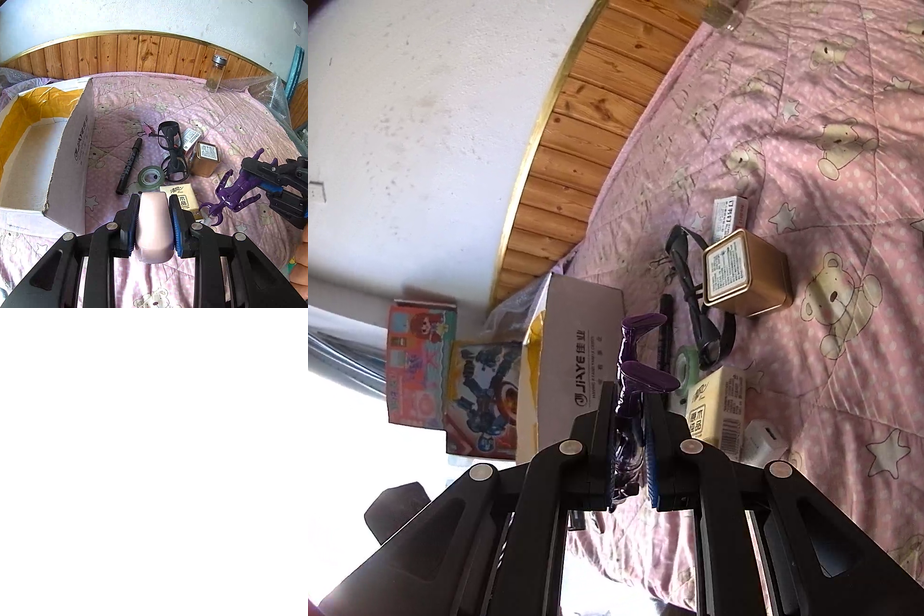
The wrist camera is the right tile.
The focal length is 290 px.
depth of the small white charger at column 763, row 441 - 15.6 cm
depth of the point at column 744, row 453 - 16.5 cm
depth of the point at column 696, row 449 - 7.6 cm
depth of the point at column 815, row 165 - 16.8 cm
depth of the point at column 528, row 150 - 60.9 cm
depth of the point at column 477, row 300 - 107.2 cm
